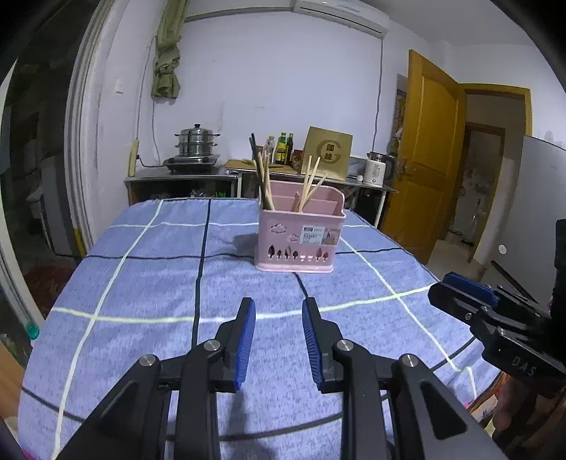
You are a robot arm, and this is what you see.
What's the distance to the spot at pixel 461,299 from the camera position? Looks like 10.9 cm.
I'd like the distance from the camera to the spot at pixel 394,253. I'd say 48.8 cm.
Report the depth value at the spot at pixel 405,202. Close to 152.6 cm.
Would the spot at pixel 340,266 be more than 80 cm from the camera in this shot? No
